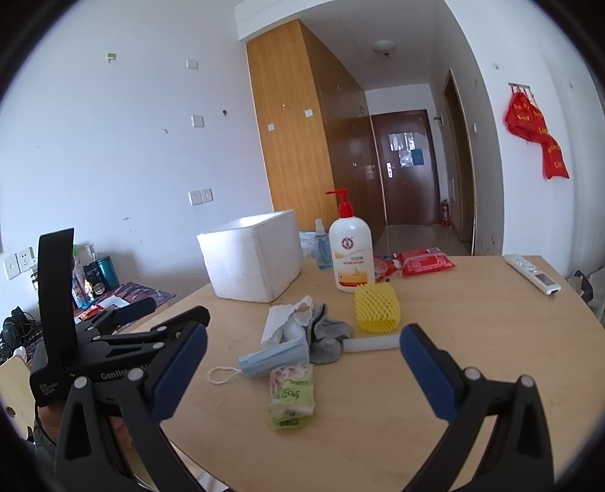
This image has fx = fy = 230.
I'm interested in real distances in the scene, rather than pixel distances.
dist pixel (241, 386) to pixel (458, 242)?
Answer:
~124.9 in
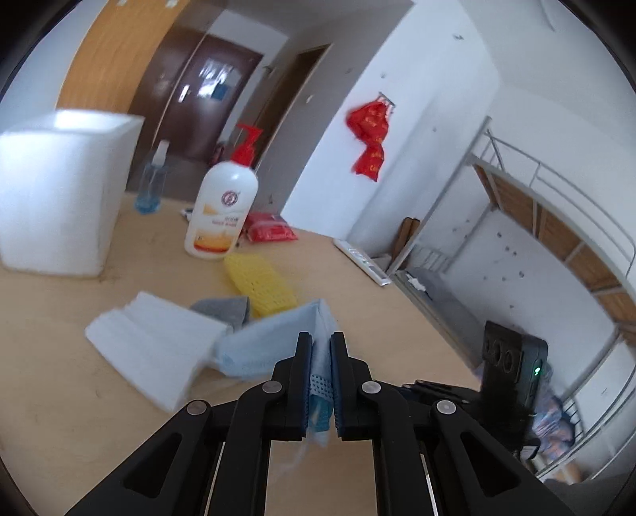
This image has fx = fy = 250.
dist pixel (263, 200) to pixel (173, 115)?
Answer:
~98.9 in
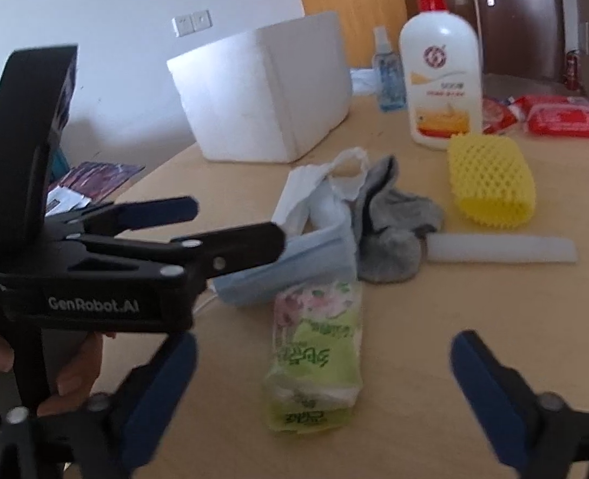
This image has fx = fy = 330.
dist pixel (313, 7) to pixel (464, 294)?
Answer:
~72.8 in
